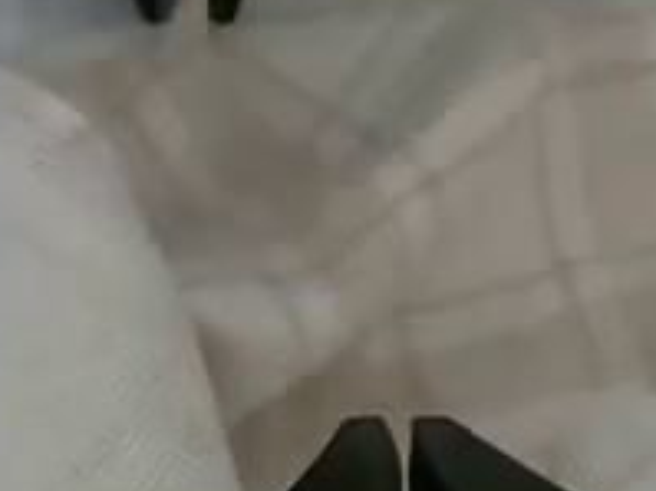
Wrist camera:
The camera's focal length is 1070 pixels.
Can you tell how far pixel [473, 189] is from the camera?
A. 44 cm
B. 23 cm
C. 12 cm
B
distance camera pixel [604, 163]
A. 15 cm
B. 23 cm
B
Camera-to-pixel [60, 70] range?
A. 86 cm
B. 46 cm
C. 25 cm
C
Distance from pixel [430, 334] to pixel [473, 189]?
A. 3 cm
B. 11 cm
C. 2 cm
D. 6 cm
A
